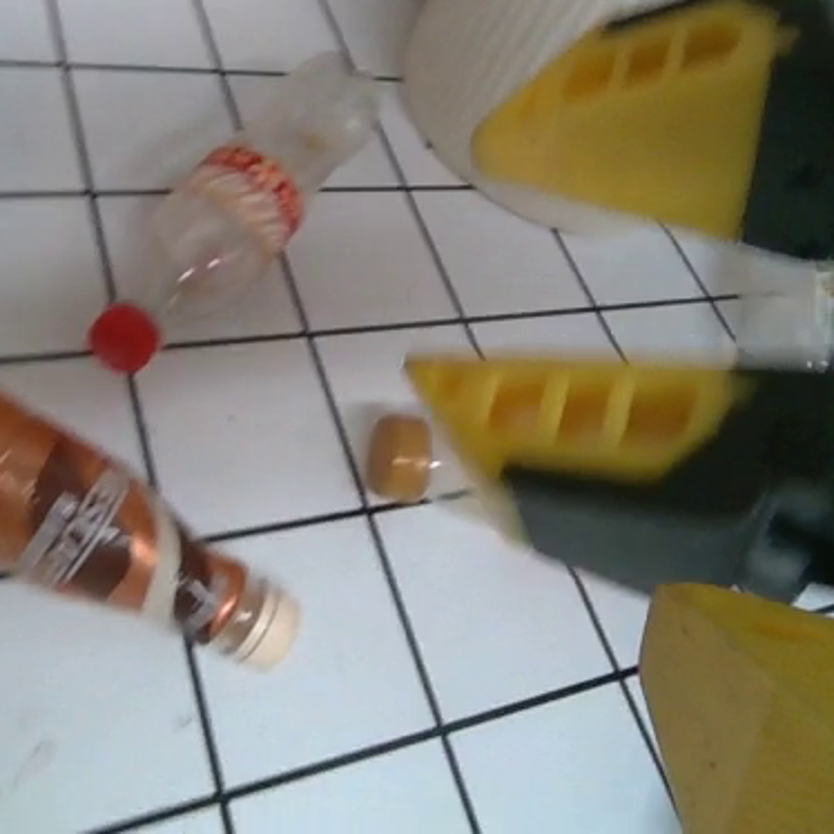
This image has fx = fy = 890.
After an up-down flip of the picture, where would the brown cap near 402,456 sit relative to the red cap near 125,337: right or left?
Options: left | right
right
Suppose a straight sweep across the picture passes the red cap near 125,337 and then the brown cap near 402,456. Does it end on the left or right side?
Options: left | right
right
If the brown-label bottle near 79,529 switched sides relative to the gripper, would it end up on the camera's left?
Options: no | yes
no
